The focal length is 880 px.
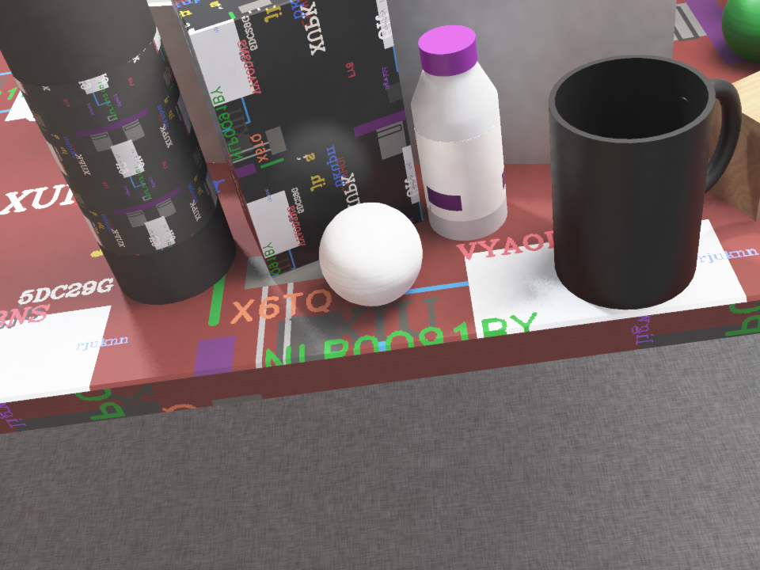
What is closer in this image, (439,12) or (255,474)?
(439,12)

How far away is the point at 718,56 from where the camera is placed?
2.032 ft

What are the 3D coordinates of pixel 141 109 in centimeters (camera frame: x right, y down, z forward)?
(-12.1, -8.9, 44.4)

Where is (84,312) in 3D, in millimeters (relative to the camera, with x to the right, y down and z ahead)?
(-179, 17, 530)

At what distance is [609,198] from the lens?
413mm

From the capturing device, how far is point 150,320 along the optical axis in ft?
1.691

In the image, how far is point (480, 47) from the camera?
1.688 feet

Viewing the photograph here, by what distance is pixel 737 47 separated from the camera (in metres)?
0.589

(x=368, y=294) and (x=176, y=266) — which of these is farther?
(x=176, y=266)

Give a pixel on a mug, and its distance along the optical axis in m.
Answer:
(635,184), 0.404 m

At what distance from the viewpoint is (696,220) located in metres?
0.436

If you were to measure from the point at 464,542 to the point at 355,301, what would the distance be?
36.49 inches

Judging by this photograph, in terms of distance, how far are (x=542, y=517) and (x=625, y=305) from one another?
3.054 feet

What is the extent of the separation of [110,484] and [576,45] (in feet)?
4.077

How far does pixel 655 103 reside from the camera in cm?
45.1

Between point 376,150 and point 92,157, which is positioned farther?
point 376,150

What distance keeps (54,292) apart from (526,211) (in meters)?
0.297

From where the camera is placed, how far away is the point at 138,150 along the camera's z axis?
0.454 meters
